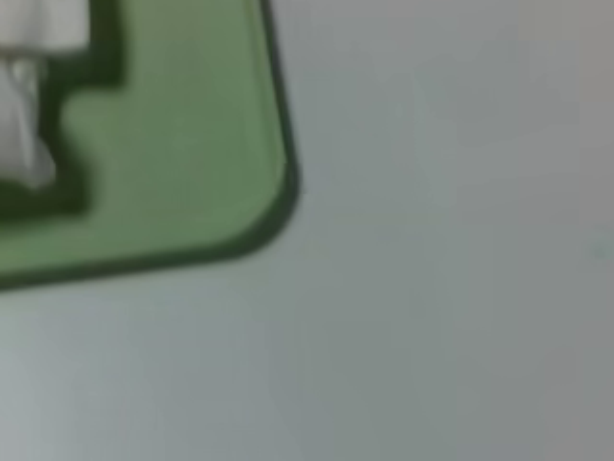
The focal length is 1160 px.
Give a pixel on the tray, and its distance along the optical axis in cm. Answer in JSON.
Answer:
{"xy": [173, 145], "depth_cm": 45.5}

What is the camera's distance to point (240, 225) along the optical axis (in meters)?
0.448

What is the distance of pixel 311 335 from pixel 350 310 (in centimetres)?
1.7

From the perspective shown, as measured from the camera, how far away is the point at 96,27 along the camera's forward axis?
479mm

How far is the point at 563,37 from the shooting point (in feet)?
1.574

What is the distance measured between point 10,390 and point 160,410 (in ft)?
0.180

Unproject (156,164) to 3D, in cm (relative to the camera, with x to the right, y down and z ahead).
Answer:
(-5.8, -2.6, 45.2)

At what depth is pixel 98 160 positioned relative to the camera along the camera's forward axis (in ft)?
1.489

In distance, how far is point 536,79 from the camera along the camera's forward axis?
0.474m

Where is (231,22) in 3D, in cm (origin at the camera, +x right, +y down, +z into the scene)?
(-3.1, -8.3, 47.5)

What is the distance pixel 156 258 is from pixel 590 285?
16.2cm

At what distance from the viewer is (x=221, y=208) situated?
44.8cm

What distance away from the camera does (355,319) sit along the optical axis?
43.3 centimetres

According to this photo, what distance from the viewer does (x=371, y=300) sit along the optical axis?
43.7cm

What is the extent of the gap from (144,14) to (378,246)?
134 mm
